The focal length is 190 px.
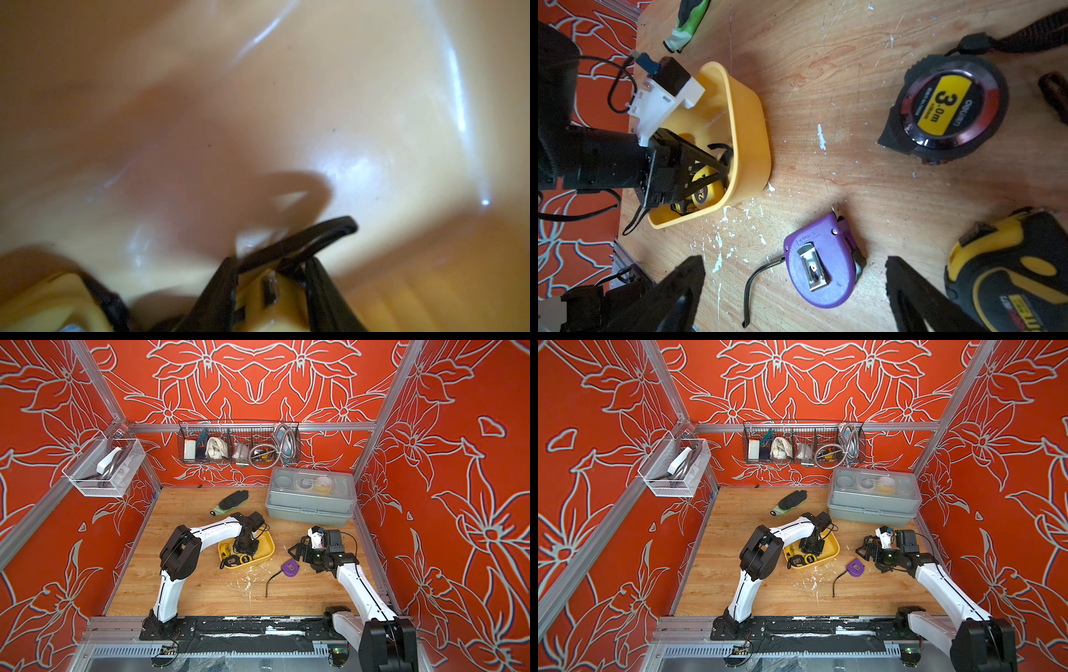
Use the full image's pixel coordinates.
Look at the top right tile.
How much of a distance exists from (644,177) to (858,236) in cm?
23.3

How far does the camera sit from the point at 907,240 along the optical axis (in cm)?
15.0

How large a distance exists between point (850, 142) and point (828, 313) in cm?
15.9

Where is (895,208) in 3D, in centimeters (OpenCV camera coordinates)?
(8.3, 3.7, 15.7)

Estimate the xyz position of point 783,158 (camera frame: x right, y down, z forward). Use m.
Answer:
(-0.018, -0.004, 0.231)

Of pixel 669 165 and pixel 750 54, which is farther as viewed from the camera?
pixel 750 54

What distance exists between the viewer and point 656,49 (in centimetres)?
52.0

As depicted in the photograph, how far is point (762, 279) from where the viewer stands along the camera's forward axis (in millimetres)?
236

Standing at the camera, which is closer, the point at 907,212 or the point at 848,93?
the point at 907,212

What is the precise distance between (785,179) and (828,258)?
0.325ft

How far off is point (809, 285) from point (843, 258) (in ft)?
0.13

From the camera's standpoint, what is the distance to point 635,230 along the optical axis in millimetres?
517

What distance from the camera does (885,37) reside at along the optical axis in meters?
0.17

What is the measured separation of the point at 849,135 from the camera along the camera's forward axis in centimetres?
18.4

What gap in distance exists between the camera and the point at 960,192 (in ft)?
0.44

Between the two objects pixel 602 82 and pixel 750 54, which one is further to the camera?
pixel 602 82

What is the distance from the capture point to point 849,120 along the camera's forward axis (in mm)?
185
